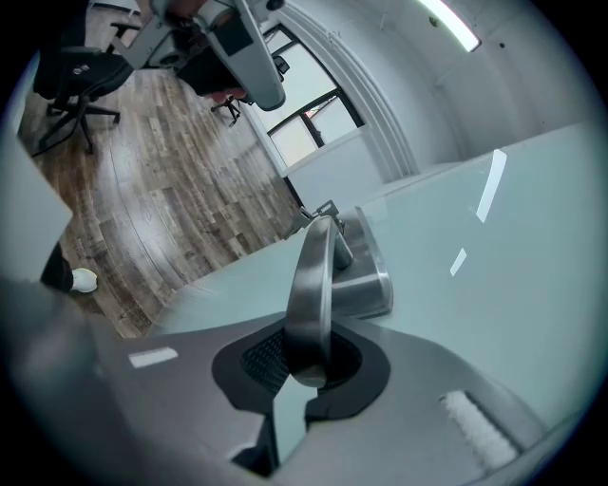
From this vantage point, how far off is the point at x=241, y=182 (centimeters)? Approx. 143.3 cm
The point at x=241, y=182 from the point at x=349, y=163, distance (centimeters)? Approx. 151.2 cm
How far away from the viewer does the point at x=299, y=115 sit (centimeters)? Approx. 190.1 cm
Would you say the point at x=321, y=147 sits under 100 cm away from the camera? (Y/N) N
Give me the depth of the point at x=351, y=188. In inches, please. Approx. 80.7 in
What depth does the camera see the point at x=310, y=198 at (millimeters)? Approx. 2294 mm
